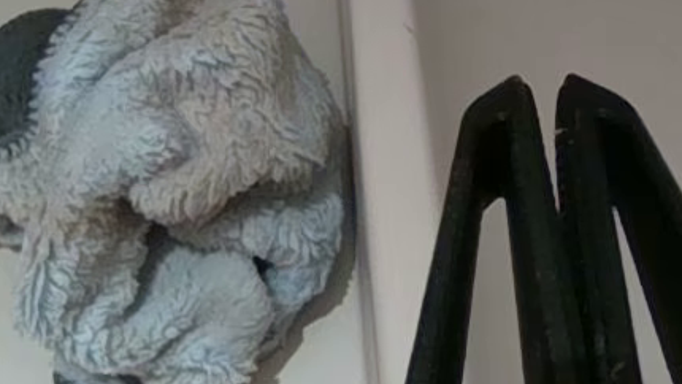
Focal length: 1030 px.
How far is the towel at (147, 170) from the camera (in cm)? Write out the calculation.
Actual span ≈ 8.1 cm
Edge pixels: (33, 69), (305, 309)
Span in pixels = sqrt((305 - 33)^2 + (309 - 69)^2) = 363 px
Distance from the camera = focal length * actual span / span in pixels = 1030 * 8.1 / 363 = 23.0 cm
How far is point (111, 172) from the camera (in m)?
0.206
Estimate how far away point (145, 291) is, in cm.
22.8
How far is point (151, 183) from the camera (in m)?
0.211
